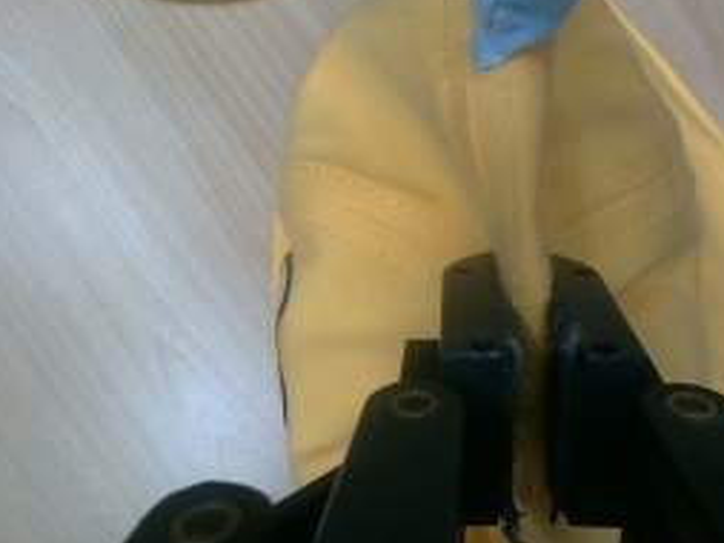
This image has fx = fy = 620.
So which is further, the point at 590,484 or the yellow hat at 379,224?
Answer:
yellow hat at 379,224
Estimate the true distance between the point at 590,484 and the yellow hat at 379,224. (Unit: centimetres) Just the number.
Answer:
6.9
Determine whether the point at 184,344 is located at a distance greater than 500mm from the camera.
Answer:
Nope
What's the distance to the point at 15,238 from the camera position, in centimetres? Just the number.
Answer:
27.3
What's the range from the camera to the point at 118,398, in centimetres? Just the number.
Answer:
26.9
